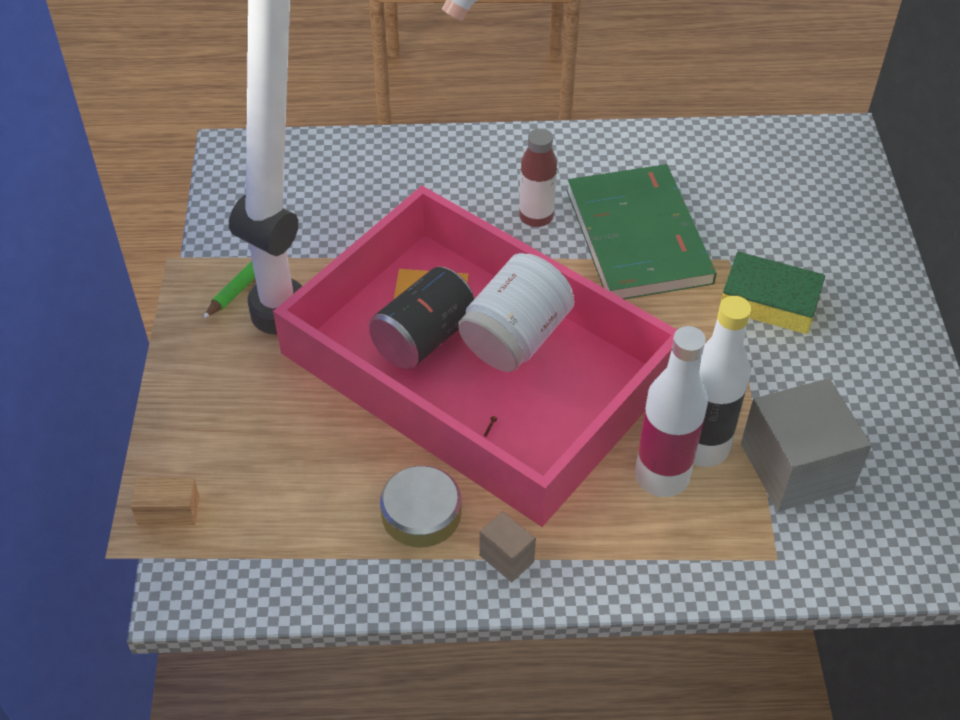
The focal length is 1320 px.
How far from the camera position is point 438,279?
149.6 cm

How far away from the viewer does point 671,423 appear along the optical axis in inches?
51.56

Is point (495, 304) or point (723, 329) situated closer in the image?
point (723, 329)

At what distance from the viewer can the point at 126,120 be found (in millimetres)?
2952

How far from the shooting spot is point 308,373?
4.974 feet

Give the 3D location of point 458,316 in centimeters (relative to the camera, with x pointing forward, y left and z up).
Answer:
(149.5, 2.4, 4.9)

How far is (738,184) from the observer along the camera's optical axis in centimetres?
171.6

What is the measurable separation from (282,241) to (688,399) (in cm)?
48.0

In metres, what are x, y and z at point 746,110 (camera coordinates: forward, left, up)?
(2.983, -0.604, 0.566)

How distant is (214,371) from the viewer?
4.978 ft

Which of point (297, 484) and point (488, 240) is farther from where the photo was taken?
point (488, 240)

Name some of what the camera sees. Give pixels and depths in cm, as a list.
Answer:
- jar (516,312): 139.7 cm
- marker (231,290): 157.4 cm

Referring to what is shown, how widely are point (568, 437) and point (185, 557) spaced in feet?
1.414

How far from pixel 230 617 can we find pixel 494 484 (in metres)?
0.304

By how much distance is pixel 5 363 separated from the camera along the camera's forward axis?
143.2 cm

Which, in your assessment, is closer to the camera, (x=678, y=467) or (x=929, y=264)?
(x=678, y=467)

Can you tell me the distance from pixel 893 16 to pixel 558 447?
7.181ft

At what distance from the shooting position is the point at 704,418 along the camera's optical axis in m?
1.372
